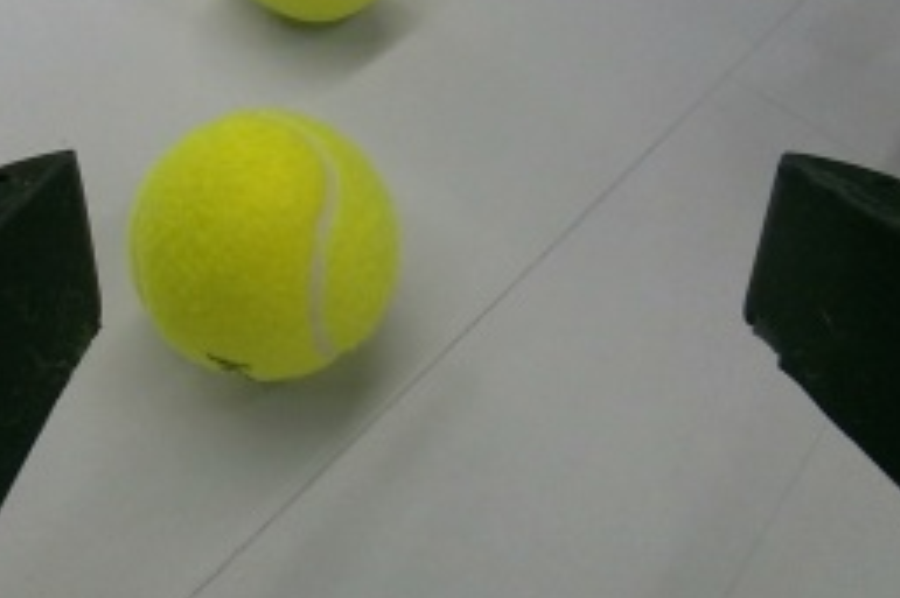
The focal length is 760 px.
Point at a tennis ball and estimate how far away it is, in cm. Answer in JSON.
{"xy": [264, 236], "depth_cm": 15.9}
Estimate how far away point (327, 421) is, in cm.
20.0
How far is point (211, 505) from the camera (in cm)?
18.4
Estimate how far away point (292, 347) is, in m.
0.170
